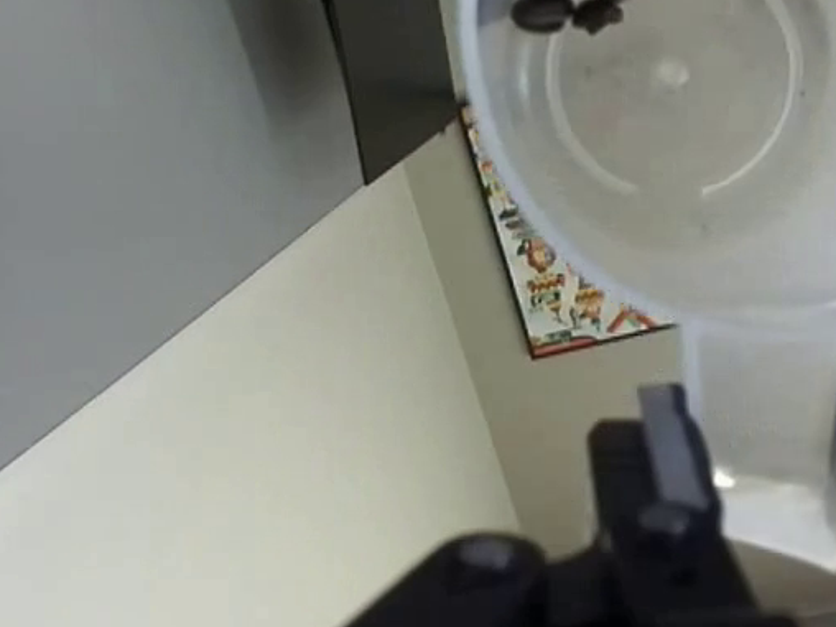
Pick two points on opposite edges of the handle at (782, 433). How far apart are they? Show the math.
Real size ~ 3.1 cm
Edges: (781, 551), (783, 331)
Size in pixels = sqrt((783 - 781)**2 + (551 - 331)**2) = 220 px
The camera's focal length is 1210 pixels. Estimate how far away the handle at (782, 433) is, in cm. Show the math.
Depth = focal length * real size / size in pixels = 1210 * 3.1 / 220 = 17.1 cm
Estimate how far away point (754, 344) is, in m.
0.165
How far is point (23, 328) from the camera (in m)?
1.114
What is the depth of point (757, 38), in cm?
19.4
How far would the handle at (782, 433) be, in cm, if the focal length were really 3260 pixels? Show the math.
Depth = focal length * real size / size in pixels = 3260 * 3.1 / 220 = 45.9 cm
